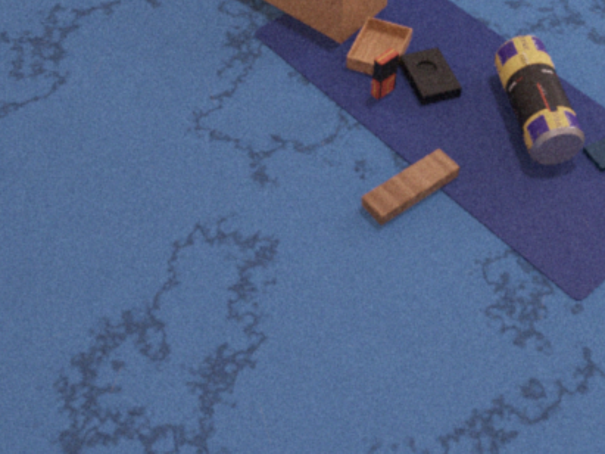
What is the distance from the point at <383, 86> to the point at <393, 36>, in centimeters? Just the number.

9.4

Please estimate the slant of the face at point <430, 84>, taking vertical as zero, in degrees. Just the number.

90

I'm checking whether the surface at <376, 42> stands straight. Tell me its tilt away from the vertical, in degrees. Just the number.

90

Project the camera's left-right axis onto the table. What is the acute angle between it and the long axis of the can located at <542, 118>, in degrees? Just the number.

82

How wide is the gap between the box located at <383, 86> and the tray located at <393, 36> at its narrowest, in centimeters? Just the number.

0.5

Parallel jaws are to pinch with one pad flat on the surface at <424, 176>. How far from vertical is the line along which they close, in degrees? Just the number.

0

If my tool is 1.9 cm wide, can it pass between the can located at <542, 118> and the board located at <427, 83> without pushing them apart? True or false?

True

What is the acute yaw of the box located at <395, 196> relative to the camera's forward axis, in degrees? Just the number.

53

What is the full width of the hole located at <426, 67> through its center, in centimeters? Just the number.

2.2

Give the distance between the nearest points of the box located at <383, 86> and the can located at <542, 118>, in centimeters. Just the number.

10.4

